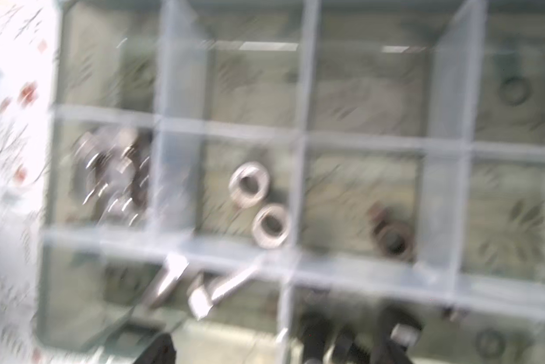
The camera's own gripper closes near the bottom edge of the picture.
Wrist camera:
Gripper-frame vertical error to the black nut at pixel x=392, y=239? 25 millimetres down
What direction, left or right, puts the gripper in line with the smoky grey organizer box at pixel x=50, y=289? left
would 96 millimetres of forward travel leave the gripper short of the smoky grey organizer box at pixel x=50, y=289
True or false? false
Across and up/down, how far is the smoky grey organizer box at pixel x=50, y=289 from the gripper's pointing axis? 133 millimetres left, 48 millimetres down
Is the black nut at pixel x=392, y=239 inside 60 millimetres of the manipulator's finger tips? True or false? false
